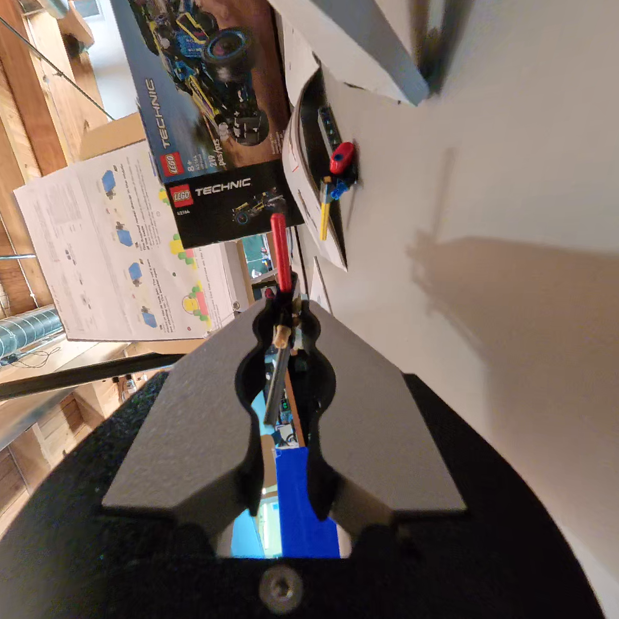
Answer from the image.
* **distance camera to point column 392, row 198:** 0.163 metres.
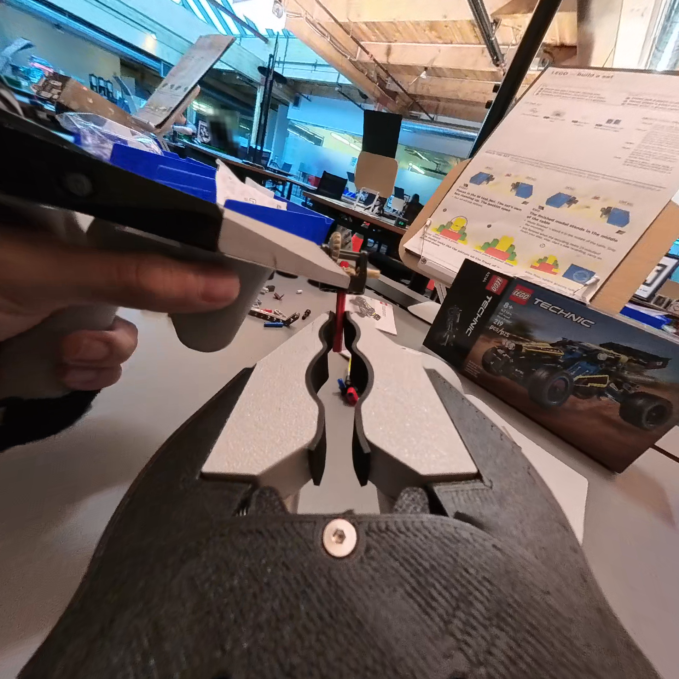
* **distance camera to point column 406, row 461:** 0.066 metres.
